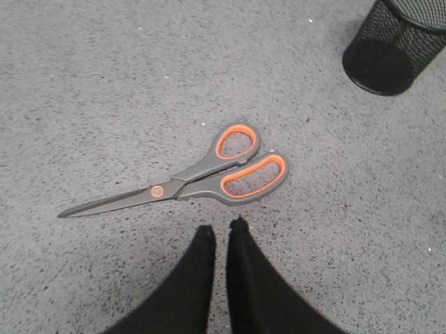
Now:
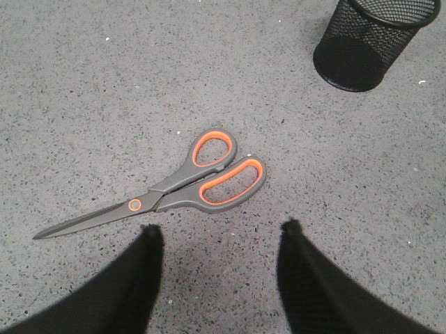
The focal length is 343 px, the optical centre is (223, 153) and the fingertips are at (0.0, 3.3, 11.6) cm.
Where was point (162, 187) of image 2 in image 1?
[184, 176]
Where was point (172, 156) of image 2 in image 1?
[195, 146]
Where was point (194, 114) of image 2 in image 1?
[220, 107]
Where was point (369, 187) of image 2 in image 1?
[392, 191]
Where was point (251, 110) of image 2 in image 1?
[277, 106]
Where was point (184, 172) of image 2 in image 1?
[207, 163]
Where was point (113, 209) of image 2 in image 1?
[136, 194]
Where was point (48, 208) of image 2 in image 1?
[73, 188]
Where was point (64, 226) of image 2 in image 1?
[88, 207]
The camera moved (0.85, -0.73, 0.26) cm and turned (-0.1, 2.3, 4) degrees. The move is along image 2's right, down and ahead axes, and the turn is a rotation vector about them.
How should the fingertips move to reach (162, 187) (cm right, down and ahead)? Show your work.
Same point in image 1: (184, 176)
Lens distortion: small
Without the rotation = (184, 176) rotated by (0.1, -2.3, -4) degrees = (172, 179)
Parallax in x = 172 − 162 = 10 px
Pixels from centre = 172 − 223 = -51 px
Depth = (focal length × move right − pixels from centre × move ahead) / parallax = (343 × 0.85 − (-51) × 0.26) / 10 = (291.55 − (-13.26)) / 10 = 304.81 / 10 = 30.5 cm
Right of the camera = (x − centre x) × depth / focal length = (162 − 223) × 30.5 / 343 = -5.4 cm
Down from the camera = (y − centre y) × depth / focal length = (187 − 153) × 30.5 / 343 = 3.0 cm
Offset = (right, down, depth) − fingertips = (-5.4, 3.0, 30.5) − (0.0, 3.3, 11.6) = (-5.4, -0.3, 18.9) cm
If I closed now, would that point be between the fingertips? no
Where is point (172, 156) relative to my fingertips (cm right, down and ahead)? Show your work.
Same point in image 1: (195, 146)
Lens distortion: small
Without the rotation = (195, 146) rotated by (0.1, -2.3, -4) degrees = (181, 148)
Parallax in x = 181 − 172 = 9 px, too small to triangulate
Depth ≈ 32.6 cm
Right of the camera = (x − centre x) × depth / focal length = (172 − 223) × 32.6 / 343 = -4.8 cm
Down from the camera = (y − centre y) × depth / focal length = (156 − 153) × 32.6 / 343 = 0.3 cm
Offset = (right, down, depth) − fingertips = (-4.8, 0.3, 32.6) − (0.0, 3.3, 11.6) = (-4.8, -3.0, 21.0) cm
If I closed now, would that point be between the fingertips? no
